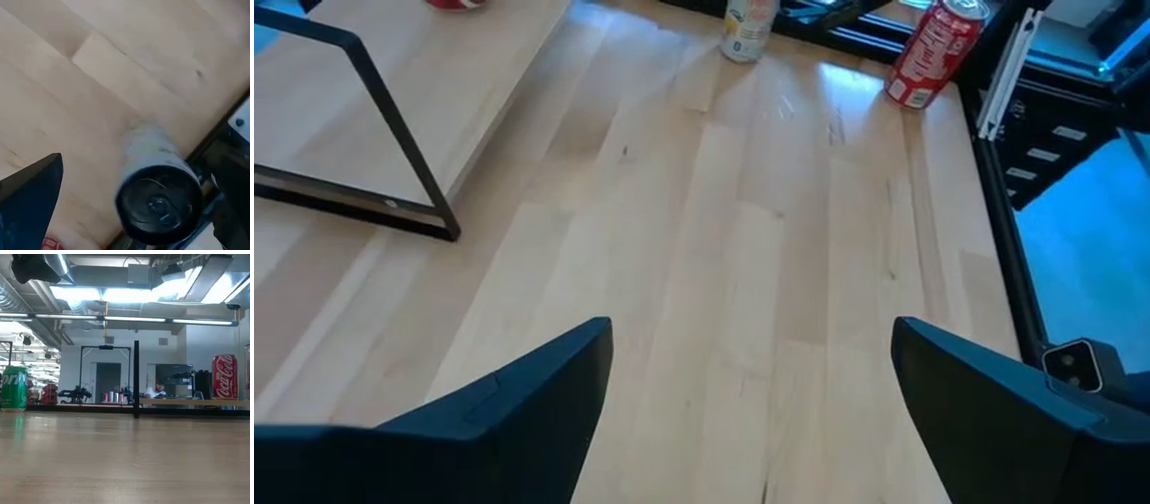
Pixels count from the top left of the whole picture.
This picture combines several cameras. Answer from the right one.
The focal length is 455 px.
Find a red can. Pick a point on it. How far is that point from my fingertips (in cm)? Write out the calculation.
Where the fingertips would meet: pixel (748, 336), depth ~ 11.0 cm
Red can: pixel (936, 50), depth ~ 49.5 cm
Ahead = object depth - fingertip depth = 49.5 - 11.0 = 38.5 cm
Right of the fingertips ~ 24.4 cm
Down from the fingertips ~ -24.7 cm
Total distance = sqrt(ahead**2 + right**2 + down**2) = sqrt(38.5**2 + 24.4**2 + (-24.7)**2) = 51.8 cm
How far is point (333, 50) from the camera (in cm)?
38.6
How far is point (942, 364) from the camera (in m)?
0.085
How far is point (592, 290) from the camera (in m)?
0.363
